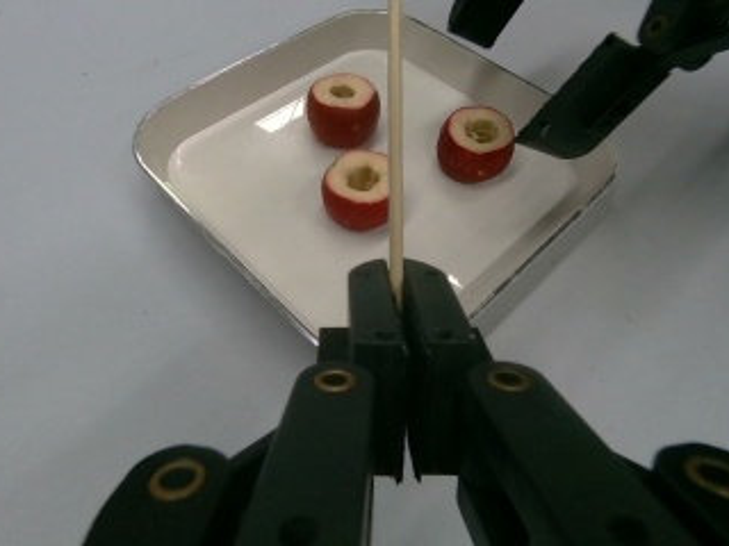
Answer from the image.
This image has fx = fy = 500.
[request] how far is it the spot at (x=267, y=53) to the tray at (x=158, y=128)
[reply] 0.062 meters
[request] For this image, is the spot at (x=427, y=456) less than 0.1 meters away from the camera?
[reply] Yep
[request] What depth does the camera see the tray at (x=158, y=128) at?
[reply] 0.197 meters
